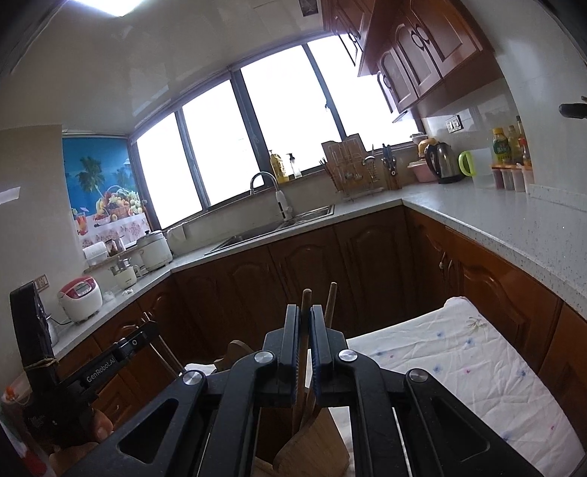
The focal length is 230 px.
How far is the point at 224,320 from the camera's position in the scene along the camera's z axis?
140.0 cm

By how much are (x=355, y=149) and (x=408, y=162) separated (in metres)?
0.376

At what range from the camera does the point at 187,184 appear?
79.10 inches

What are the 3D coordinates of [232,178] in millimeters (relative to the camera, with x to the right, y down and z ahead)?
(-533, -524, 1936)

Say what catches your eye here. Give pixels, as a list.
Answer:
- wooden chopstick (306, 298)

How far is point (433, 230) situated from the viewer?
2.300 feet

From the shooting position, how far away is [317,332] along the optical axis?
0.092 metres

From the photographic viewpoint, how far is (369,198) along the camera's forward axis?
4.368 feet

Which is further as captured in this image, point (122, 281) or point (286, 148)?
point (286, 148)

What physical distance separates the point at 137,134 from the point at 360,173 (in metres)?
2.305

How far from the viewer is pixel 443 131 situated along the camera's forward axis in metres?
1.238

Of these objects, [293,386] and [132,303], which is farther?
[132,303]

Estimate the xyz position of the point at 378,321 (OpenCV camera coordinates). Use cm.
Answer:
(48.9, 47.9, 121.7)

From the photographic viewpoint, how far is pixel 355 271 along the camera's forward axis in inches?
45.68

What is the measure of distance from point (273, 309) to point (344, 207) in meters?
0.710

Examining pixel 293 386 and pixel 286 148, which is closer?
pixel 293 386

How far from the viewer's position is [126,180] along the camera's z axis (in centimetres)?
184.7

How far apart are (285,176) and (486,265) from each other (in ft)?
4.799
